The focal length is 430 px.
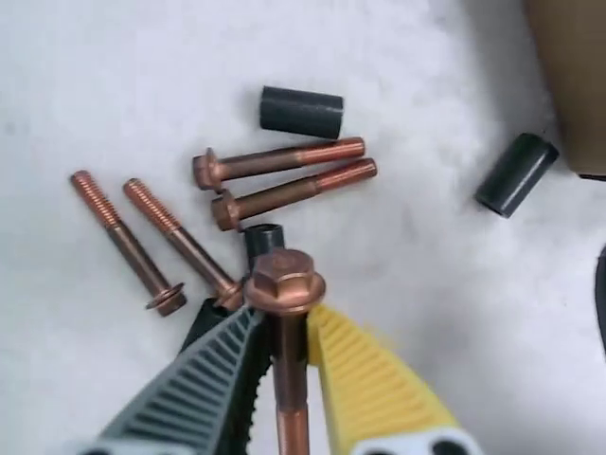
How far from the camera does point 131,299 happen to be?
216mm

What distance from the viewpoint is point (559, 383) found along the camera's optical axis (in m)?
0.220

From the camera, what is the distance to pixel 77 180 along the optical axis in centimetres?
20.0

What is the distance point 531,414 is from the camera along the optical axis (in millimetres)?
224

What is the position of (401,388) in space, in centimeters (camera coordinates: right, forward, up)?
(2.1, 9.3, -3.5)

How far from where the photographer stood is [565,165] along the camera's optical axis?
0.648 ft

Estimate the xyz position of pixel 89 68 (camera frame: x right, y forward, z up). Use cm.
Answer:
(-9.8, 19.5, 7.3)

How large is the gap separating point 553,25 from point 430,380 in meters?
0.172

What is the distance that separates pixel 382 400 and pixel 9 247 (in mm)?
206

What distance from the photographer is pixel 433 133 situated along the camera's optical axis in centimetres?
19.6

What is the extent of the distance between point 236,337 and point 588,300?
0.188m

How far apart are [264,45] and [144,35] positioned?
0.177 ft

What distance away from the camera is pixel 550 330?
214mm

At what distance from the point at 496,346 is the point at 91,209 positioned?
210mm

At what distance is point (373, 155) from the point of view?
0.653 feet

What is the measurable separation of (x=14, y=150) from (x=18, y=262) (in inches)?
2.17

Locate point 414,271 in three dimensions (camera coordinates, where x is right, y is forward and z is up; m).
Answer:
(0.054, 0.210, -0.021)

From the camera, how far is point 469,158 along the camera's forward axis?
0.650 feet
